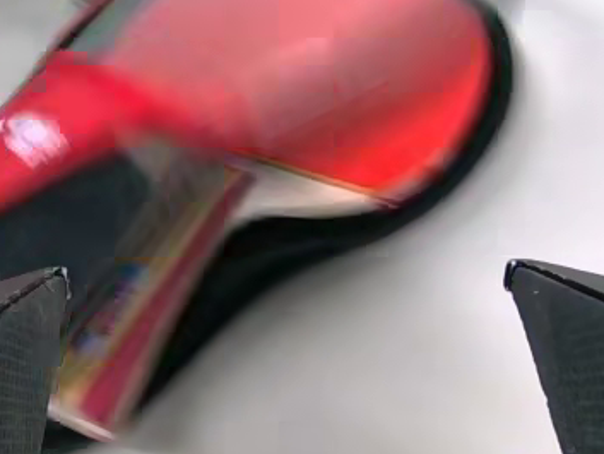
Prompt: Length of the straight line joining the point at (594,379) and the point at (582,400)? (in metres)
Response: 0.004 m

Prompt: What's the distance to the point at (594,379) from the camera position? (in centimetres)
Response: 8.6 cm

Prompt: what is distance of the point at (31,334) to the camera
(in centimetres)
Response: 8.4 cm

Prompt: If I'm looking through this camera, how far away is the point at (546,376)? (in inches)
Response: 3.9 in

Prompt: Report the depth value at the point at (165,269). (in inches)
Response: 7.1 in

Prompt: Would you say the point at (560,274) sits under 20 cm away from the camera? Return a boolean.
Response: True

